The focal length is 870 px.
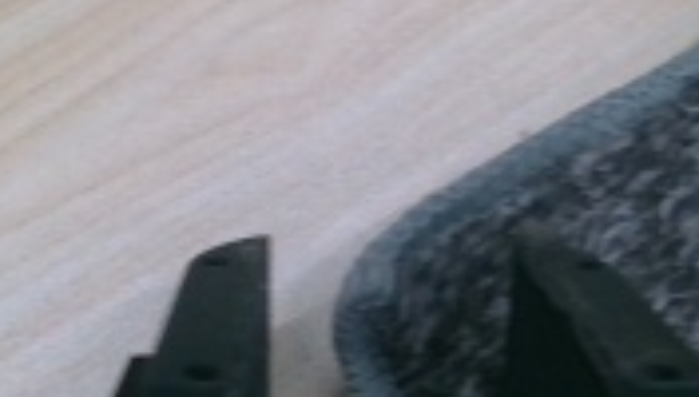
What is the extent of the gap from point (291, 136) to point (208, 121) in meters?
0.013

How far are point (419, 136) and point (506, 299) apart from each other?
0.037 metres

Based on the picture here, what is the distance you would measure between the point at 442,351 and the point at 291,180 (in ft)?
0.129

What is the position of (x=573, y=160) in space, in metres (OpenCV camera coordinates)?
(0.030, -0.005, 0.117)

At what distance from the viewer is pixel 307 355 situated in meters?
0.110

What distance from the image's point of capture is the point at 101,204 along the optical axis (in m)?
0.122

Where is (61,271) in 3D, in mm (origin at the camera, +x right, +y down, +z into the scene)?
(-40, 10, 117)

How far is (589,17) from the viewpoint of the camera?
5.43 inches

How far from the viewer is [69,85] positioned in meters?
0.130

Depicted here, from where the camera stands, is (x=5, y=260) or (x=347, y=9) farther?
(x=347, y=9)

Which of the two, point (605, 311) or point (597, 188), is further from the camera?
point (597, 188)

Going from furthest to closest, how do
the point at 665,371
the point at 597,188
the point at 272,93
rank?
the point at 272,93 → the point at 597,188 → the point at 665,371

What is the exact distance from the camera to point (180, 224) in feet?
0.395

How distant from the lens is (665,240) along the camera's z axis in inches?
4.07

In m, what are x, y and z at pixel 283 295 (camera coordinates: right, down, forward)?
(-0.009, 0.013, 0.116)

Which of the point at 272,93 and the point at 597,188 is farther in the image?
the point at 272,93

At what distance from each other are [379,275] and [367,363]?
0.035 ft

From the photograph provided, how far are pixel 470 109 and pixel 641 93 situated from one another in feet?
0.083

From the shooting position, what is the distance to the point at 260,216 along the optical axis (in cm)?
12.1

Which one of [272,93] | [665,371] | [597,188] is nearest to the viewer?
[665,371]

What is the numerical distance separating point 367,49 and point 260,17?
0.018m

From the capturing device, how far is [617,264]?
10.2 cm

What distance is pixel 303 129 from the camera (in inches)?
5.03
